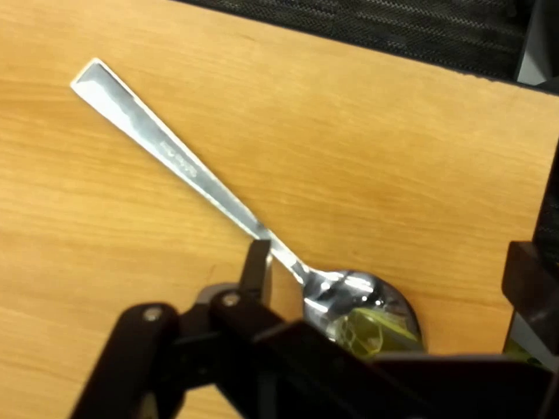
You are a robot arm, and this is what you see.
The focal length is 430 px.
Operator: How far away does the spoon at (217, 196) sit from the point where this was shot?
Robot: approximately 19 cm
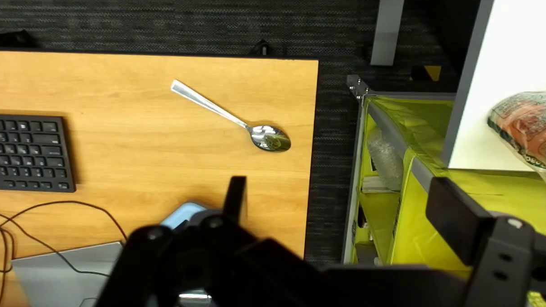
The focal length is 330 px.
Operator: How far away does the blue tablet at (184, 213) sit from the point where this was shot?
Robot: approximately 53 cm
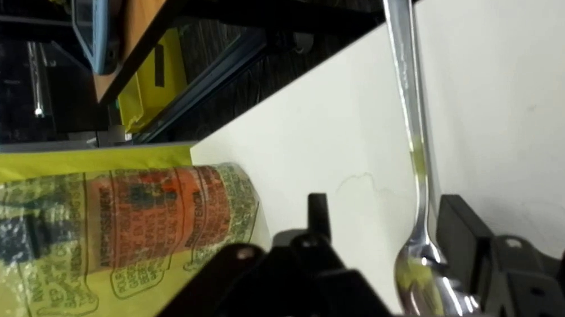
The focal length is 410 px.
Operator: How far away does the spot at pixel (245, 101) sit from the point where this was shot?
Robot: approximately 169 cm
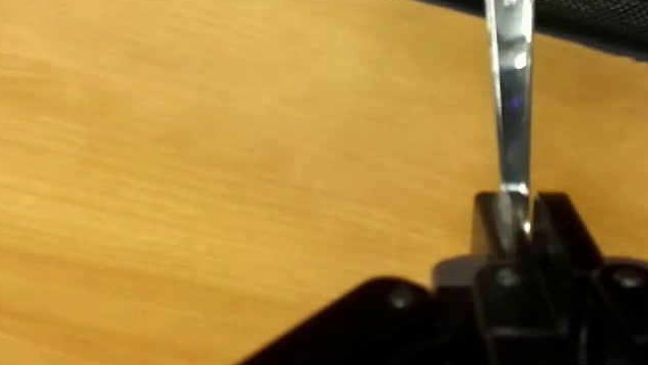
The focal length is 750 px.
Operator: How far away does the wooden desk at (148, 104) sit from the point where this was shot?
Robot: approximately 23 cm
